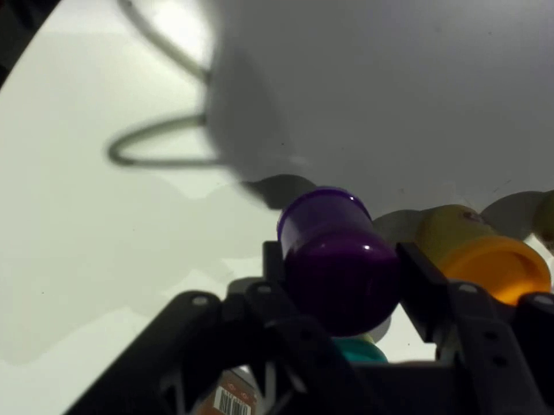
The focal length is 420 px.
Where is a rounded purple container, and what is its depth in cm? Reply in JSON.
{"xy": [343, 264], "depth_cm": 15.1}
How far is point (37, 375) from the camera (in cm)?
30.6
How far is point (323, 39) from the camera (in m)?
0.20
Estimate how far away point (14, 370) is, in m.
0.30
